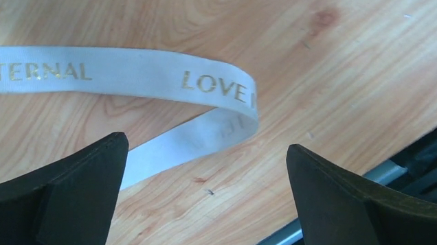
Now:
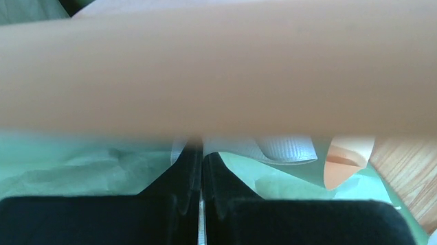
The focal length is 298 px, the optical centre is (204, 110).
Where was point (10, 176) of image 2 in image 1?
out of view
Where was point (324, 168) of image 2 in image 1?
out of view
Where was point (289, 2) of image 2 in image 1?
out of view
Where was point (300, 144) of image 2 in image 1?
out of view
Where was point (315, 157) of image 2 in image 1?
out of view
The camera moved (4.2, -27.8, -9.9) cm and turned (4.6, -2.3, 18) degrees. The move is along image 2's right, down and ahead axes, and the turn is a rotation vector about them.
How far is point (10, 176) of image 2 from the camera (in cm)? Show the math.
Same point in image 1: out of view, so can't triangulate
Depth by eye ≈ 15.9 cm
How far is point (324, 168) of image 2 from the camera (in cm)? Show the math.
Same point in image 1: out of view, so can't triangulate
Depth by eye ≈ 17.9 cm
